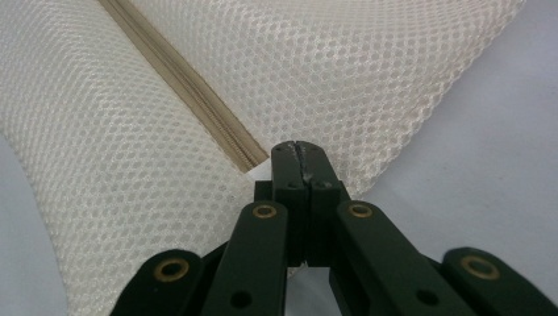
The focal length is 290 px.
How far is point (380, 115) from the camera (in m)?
0.093
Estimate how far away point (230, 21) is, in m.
0.115
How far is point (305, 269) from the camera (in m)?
0.090
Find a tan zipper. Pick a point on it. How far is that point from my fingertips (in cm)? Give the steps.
Where the fingertips would meet: at (301, 174), depth: about 11.2 cm
Tan zipper: at (178, 73), depth: about 13.3 cm
Forward = object depth - fingertip depth = 13.3 - 11.2 = 2.1 cm
Right of the fingertips: about -5.5 cm
Down from the fingertips: about -4.6 cm
Distance = sqrt(forward^2 + right^2 + down^2) = sqrt(2.1^2 + (-5.5)^2 + (-4.6)^2) = 7.5 cm
